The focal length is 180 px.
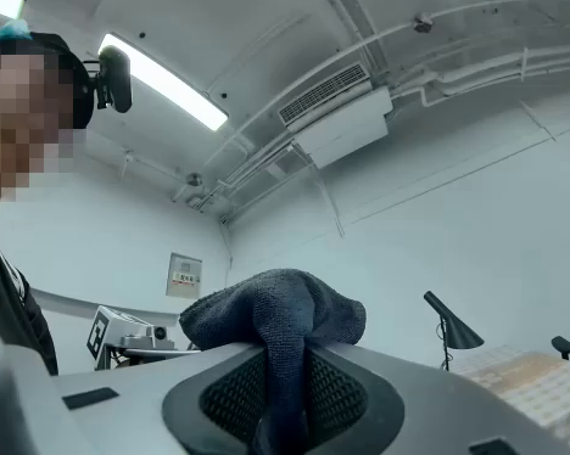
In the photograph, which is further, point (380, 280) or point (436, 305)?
point (380, 280)

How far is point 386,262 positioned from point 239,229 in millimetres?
2249

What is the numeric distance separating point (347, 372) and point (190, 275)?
2.603m

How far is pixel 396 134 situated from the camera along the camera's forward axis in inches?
73.78

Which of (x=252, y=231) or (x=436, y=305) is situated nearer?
(x=436, y=305)

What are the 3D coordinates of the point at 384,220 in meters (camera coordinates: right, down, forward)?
(0.947, -0.077, 1.633)

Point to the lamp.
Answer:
(451, 325)

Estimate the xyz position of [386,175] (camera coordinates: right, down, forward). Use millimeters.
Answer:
(1069, -563, 1781)

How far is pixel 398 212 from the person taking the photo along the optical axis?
157.2 centimetres

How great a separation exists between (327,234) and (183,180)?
6.189 ft

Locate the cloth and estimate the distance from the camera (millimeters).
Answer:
[275, 325], 85 millimeters

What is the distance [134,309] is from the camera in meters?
1.511

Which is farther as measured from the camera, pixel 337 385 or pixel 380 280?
pixel 380 280

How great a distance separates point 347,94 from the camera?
143.5 cm

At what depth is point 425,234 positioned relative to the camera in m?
1.355

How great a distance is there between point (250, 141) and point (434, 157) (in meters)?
2.003

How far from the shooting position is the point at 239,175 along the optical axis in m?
2.376

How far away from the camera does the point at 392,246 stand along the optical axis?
58.88 inches

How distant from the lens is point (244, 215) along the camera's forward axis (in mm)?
3020
